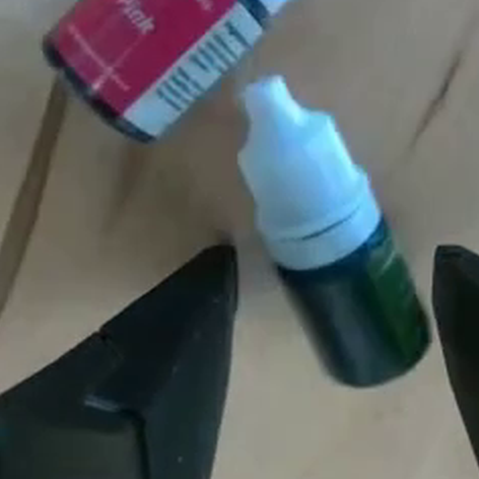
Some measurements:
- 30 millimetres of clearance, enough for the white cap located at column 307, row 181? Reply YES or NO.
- YES
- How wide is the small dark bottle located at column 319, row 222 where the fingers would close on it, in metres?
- Best guess: 0.017 metres.
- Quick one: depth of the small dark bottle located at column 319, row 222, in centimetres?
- Its depth is about 9.3 centimetres.
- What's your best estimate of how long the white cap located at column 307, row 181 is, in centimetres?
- Roughly 2.7 centimetres at its longest.
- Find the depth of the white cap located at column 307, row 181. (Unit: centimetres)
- Roughly 9.2 centimetres from the viewpoint.
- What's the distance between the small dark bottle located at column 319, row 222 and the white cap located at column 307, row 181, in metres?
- About 0.006 metres.
